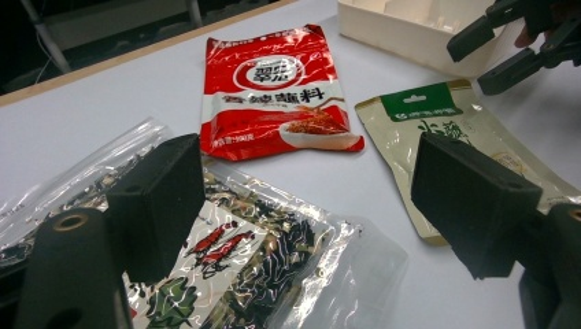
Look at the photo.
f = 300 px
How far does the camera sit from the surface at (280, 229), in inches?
8.0 in.
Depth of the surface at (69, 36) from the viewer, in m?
1.406 m.
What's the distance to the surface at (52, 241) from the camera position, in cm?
6.3 cm.
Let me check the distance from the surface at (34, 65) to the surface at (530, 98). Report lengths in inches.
84.6 in.
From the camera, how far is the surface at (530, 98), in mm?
332 mm.
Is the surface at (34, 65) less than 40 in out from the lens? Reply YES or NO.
NO.
